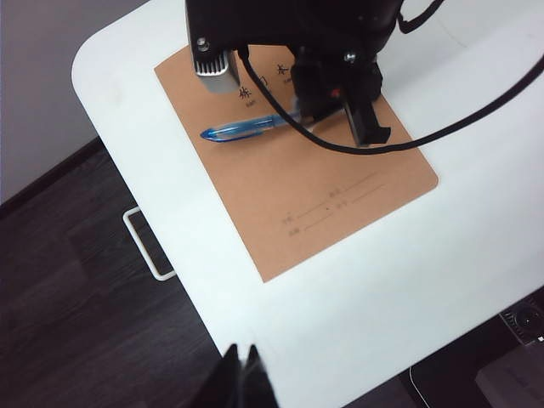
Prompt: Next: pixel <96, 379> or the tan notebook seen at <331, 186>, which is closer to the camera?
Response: the tan notebook seen at <331, 186>

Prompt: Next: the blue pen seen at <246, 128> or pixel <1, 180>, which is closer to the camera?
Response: the blue pen seen at <246, 128>

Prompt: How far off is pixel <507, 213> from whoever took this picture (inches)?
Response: around 12.7 in

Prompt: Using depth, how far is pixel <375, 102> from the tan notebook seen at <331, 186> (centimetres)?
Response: around 8.8 cm

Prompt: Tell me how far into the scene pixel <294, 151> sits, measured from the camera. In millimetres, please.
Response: around 366 mm

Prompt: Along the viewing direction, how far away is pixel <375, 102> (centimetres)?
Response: around 35.7 cm

